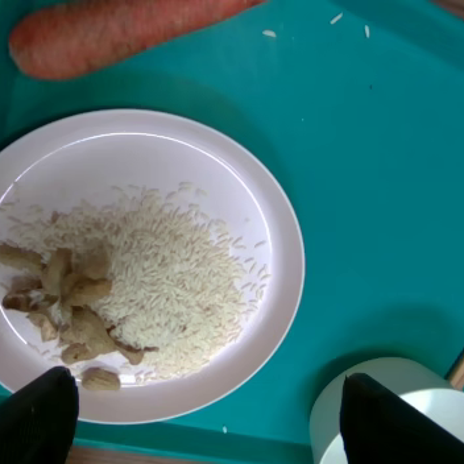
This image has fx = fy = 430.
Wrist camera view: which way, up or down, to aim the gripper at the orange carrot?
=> up
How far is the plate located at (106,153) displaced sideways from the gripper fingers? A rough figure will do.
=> 5 centimeters left
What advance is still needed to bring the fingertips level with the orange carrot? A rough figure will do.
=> 12 centimeters
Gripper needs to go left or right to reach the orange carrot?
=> left
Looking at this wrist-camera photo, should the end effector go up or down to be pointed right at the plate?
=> up
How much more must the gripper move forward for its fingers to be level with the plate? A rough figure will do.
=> 14 centimeters
